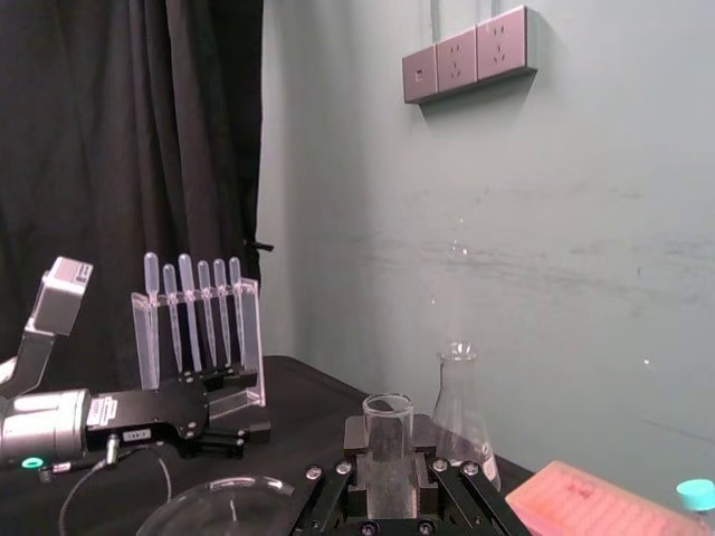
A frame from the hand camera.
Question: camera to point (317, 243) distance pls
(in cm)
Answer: Looks like 123.6 cm.

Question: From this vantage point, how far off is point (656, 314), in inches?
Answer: It's 23.5 in away.

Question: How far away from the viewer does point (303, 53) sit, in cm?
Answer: The camera is 117.8 cm from point (303, 53).

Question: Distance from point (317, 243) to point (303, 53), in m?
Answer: Around 0.516 m, point to point.

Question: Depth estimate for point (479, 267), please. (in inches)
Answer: The camera is 32.2 in from point (479, 267).

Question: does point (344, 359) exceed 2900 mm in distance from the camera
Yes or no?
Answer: No

